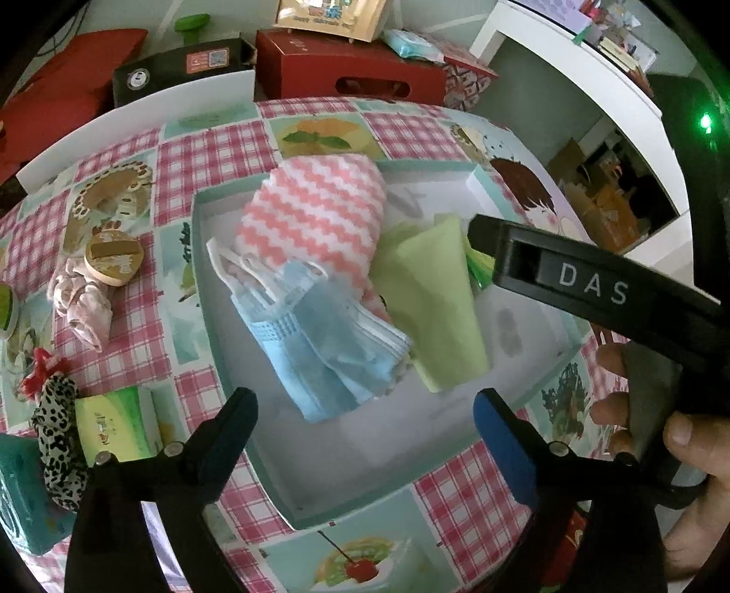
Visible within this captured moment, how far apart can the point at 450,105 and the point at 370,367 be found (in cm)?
69.1

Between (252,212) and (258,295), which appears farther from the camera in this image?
(252,212)

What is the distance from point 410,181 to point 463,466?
263 millimetres

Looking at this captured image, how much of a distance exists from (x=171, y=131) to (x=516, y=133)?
4.299ft

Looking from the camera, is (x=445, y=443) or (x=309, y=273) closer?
(x=309, y=273)

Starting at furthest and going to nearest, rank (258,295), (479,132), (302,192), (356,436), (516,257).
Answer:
(479,132)
(302,192)
(356,436)
(258,295)
(516,257)

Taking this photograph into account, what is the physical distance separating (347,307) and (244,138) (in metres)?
0.23

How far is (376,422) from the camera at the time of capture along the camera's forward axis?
173 millimetres

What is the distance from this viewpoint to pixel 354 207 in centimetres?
18.9

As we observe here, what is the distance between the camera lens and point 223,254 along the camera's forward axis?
14.8cm

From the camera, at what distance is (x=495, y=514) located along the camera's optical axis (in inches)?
6.53

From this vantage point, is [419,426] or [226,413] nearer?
[226,413]

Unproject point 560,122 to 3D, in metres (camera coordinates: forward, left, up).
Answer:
(0.892, -0.987, 0.959)

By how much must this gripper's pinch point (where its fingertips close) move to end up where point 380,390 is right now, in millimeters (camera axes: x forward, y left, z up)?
(29, -10, -10)

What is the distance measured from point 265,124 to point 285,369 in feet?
0.89

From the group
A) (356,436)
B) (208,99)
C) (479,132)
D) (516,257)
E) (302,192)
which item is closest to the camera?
(516,257)

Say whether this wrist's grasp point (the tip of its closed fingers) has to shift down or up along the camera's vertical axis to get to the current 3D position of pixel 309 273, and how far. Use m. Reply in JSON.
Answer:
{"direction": "up", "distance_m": 0.055}

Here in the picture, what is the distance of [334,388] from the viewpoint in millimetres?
148

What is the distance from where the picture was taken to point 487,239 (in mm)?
121

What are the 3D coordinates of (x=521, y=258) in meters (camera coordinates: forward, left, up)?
(0.072, -0.046, 0.016)

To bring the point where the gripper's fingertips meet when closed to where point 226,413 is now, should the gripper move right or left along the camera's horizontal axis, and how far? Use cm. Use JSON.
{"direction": "left", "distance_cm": 4.9}

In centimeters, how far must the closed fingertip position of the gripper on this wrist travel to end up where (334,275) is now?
6.2

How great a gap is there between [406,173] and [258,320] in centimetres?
20.8

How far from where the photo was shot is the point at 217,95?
0.804ft

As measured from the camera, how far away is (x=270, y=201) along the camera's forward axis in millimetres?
190

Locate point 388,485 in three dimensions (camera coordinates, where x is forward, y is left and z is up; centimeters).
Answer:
(14.9, -1.6, -10.6)

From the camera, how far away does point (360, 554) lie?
0.450ft
